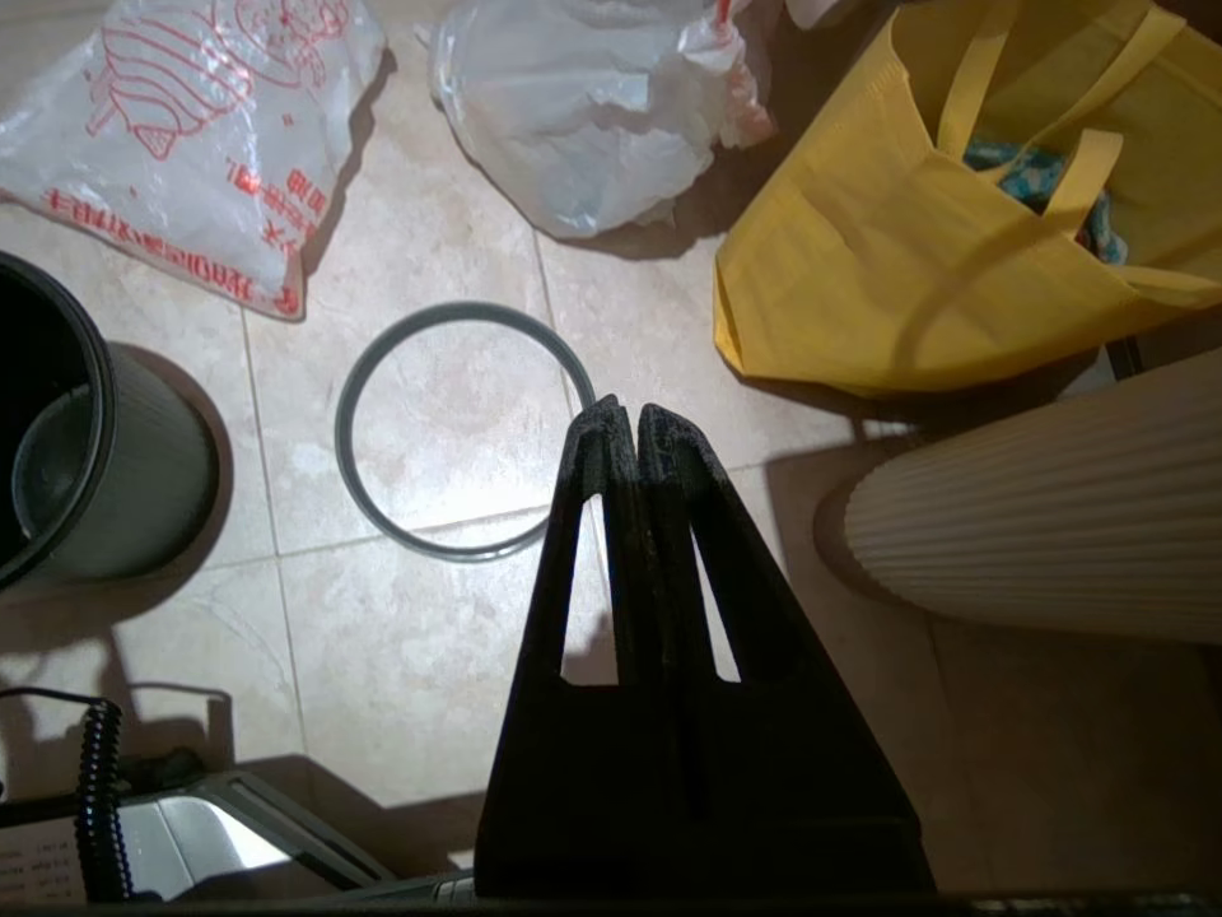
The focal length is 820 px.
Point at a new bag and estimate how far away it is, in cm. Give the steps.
Position in the image: (175, 142)
Opposite edges: (44, 72), (344, 168)
Size in pixels = √((344 − 44)² + (168 − 72)²) = 315 px
Actual size ≈ 28.1 cm
Distance = focal length × actual size / size in pixels = 820 × 28.1 / 315 = 73.1 cm
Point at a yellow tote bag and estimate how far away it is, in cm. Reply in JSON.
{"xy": [1002, 205], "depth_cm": 48.2}
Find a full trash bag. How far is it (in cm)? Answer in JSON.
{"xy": [582, 102], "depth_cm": 68.5}
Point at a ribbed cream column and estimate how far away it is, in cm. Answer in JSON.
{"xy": [1129, 510], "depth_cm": 40.7}
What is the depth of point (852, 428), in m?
0.83
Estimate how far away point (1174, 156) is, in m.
0.59
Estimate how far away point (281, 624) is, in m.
0.77
